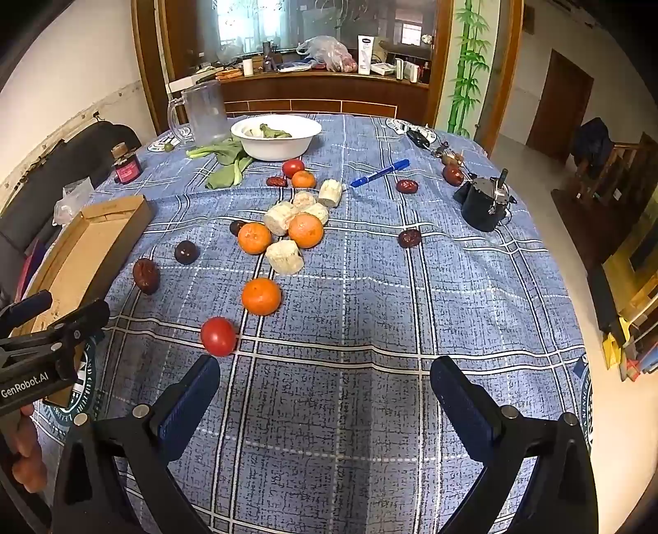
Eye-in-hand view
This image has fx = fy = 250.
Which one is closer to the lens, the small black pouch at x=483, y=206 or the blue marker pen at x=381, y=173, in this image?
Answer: That's the small black pouch.
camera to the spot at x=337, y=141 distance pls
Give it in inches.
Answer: 16.9 in or so.
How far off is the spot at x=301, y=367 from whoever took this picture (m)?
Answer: About 0.191 m.
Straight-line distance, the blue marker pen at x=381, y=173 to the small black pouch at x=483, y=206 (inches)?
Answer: Around 6.4 in, point to point.
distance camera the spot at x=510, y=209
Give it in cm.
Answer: I'd estimate 29.8 cm.
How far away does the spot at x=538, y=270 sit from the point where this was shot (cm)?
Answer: I'd say 23.5 cm.
